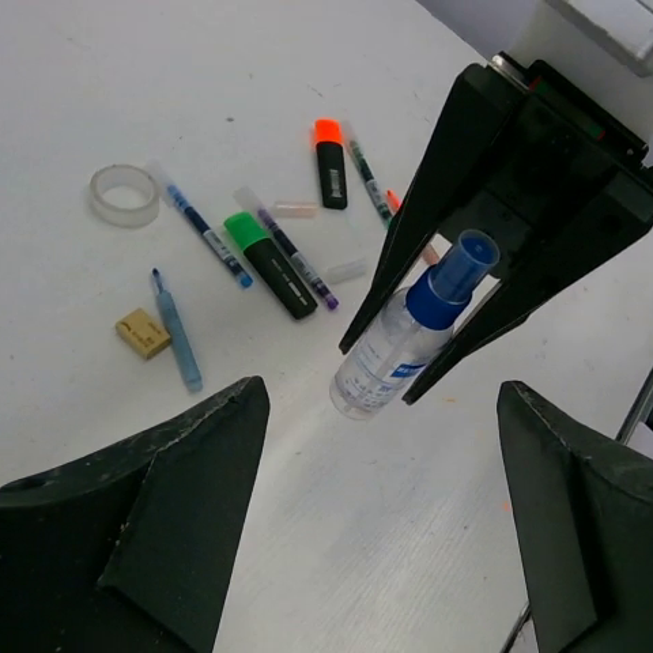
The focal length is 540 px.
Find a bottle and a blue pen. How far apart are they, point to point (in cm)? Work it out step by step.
Bottle: at (397, 340), depth: about 21.9 cm
Blue pen: at (176, 328), depth: about 39.4 cm
Offset in the image plane: about 16.5 cm
Depth offset = 39.4 - 21.9 = 17.5 cm
Straight-line distance = sqrt(offset in the image plane^2 + depth offset^2) = sqrt(16.5^2 + 17.5^2) = 24.1 cm
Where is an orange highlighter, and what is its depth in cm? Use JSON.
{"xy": [331, 163], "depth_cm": 51.9}
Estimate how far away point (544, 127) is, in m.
0.182
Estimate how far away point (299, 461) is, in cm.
38.9
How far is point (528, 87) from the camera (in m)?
0.183
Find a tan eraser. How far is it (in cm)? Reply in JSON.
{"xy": [143, 333], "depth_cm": 38.1}
